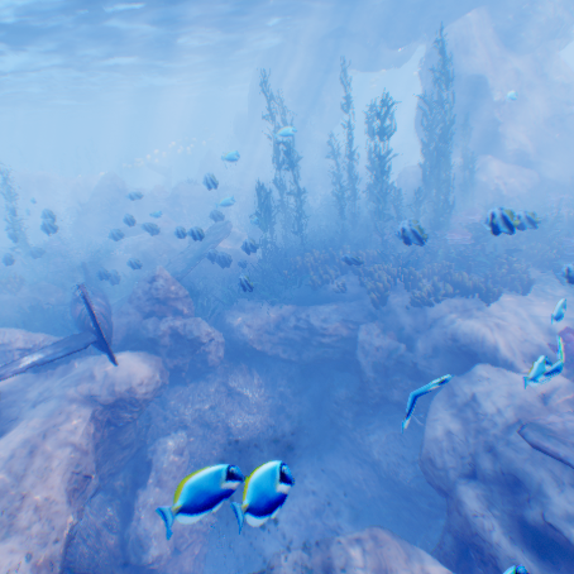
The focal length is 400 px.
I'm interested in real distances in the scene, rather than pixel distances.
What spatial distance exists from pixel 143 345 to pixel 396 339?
7.71m

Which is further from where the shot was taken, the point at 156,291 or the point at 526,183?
the point at 526,183

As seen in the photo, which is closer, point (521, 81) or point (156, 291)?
point (156, 291)

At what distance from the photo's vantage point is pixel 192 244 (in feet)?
56.2

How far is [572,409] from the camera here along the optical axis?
9.04 meters

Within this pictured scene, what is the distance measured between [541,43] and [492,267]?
17483mm

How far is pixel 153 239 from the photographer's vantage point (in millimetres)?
19340

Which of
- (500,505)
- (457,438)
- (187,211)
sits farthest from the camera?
(187,211)

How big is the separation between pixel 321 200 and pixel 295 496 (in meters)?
23.2

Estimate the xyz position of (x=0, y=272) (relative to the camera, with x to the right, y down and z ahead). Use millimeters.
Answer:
(-15594, -813, 20524)

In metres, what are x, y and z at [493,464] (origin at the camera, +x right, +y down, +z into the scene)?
(3.92, 3.38, 8.49)

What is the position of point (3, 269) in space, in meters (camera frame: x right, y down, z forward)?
(-16.29, -1.00, 21.64)

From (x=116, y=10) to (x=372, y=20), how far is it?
16039mm

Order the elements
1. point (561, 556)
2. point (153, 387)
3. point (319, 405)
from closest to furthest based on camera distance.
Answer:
point (561, 556), point (153, 387), point (319, 405)

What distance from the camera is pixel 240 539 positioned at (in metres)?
14.5

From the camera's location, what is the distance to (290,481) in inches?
119

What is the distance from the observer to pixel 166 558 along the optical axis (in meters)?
10.2

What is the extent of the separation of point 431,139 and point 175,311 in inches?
513

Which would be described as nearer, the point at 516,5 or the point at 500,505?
the point at 500,505

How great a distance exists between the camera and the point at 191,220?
2639 cm

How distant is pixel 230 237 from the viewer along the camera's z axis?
1987 cm

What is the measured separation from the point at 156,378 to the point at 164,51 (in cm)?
2718

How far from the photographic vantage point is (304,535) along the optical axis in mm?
13684
